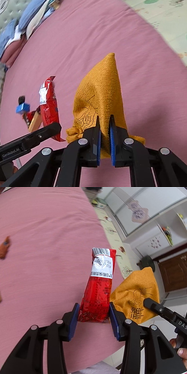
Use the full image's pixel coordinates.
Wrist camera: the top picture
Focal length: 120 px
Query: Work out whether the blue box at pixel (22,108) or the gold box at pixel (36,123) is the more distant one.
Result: The blue box.
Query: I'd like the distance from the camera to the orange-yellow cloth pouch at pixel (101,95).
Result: Approx. 10.3 cm.
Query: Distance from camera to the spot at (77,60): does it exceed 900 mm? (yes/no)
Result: No.
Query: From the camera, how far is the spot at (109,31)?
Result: Approx. 43.7 cm.
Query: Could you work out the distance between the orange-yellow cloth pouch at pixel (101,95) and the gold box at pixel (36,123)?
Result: Approx. 52.8 cm.
